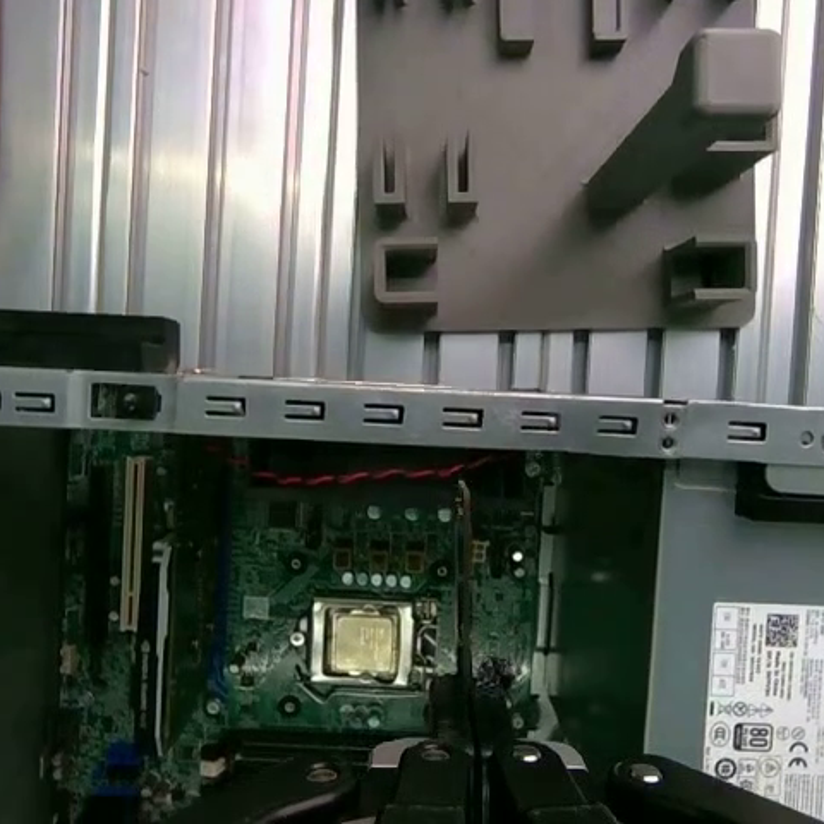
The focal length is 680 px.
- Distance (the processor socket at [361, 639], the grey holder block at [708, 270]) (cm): 25.5
